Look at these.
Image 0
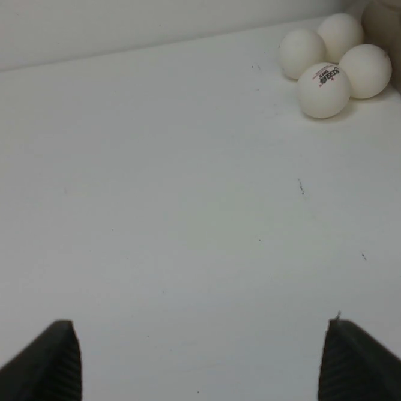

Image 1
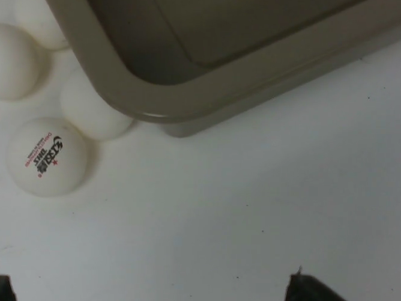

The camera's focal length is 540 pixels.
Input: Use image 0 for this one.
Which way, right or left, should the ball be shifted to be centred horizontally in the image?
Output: left
